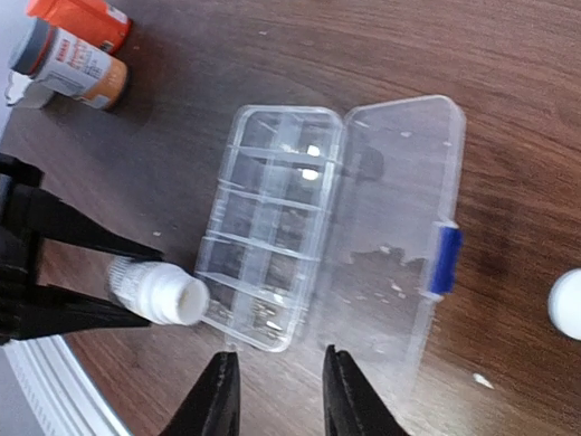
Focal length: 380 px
Query: Judged from the camera's view, is the sentence 'the orange bottle at 78,10 is not on the gripper's right' true or false?
Result: True.
Query: Would moving the gripper right in the camera's view bring it closer to the grey-capped bottle at 68,66?
Result: No.
Query: As seen from the camera, a string stretched from the gripper to the orange bottle at 78,10 would run in which direction, left or right?
Result: Left.
